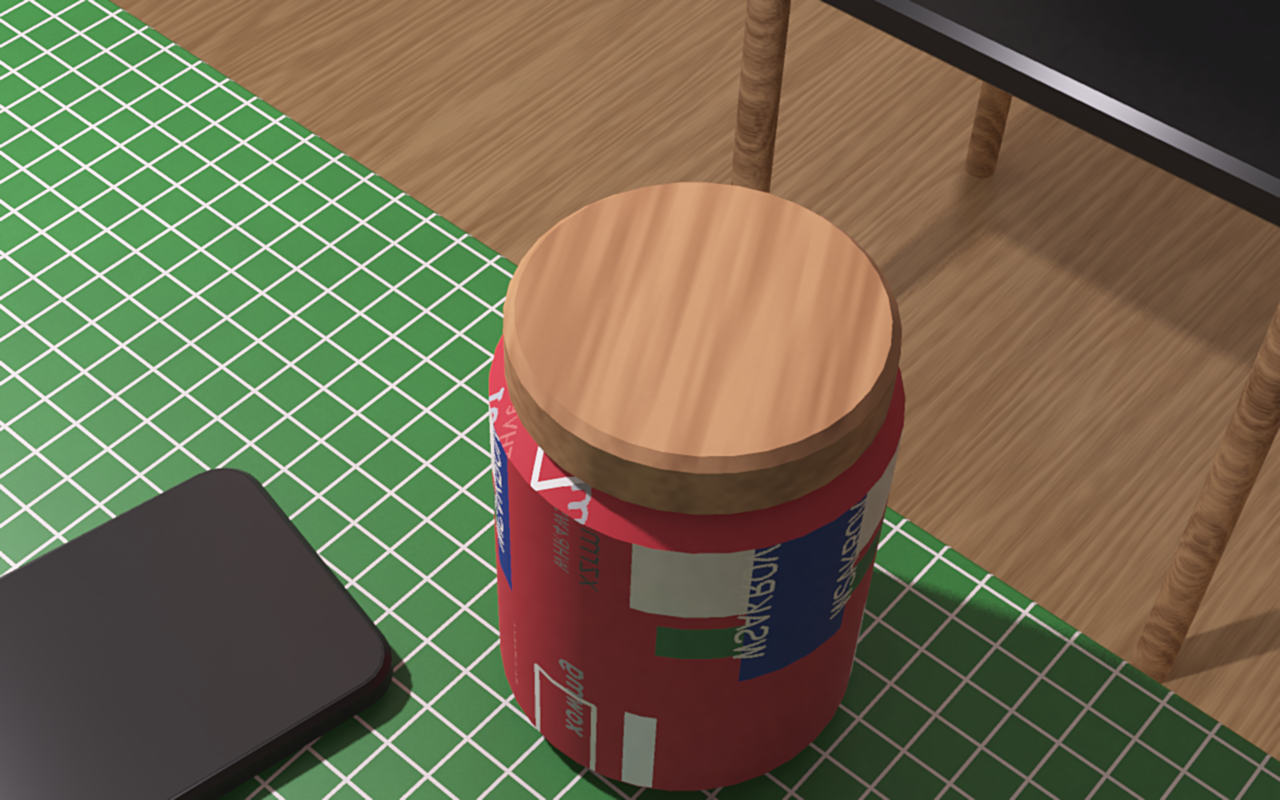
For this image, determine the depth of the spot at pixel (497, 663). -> 404mm
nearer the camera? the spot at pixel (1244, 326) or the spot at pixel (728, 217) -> the spot at pixel (728, 217)
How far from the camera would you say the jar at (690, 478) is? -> 306mm
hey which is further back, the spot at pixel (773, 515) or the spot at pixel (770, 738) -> the spot at pixel (770, 738)
